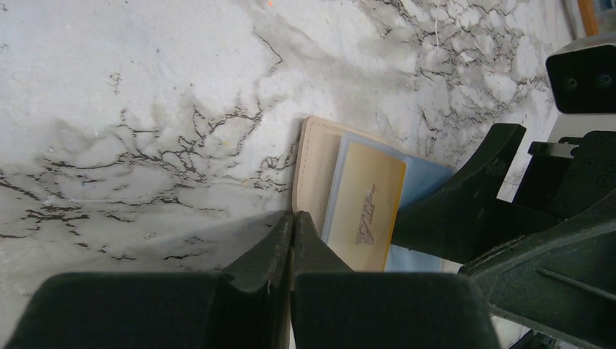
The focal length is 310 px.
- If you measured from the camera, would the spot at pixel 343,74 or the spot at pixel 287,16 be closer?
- The spot at pixel 287,16.
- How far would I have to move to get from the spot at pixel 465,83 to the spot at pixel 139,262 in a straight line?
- About 0.260 meters.
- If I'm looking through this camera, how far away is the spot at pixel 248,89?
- About 0.135 meters.
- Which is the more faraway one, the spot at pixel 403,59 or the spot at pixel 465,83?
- The spot at pixel 465,83.
